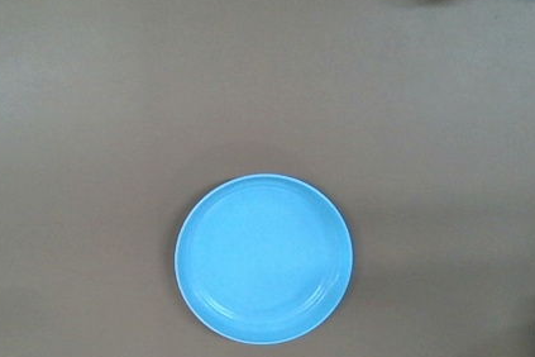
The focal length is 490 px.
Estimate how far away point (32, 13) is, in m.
0.515
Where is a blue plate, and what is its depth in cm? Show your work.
Position in the image: (263, 248)
Edge pixels: (175, 259), (352, 259)
Size in the image = 352 − 175 = 177 px
True size ≈ 19.9 cm
Depth = focal length × true size ÷ size in the image = 490 × 19.9 ÷ 177 = 55.1 cm
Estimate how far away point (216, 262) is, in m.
0.563
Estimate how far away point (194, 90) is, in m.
0.530
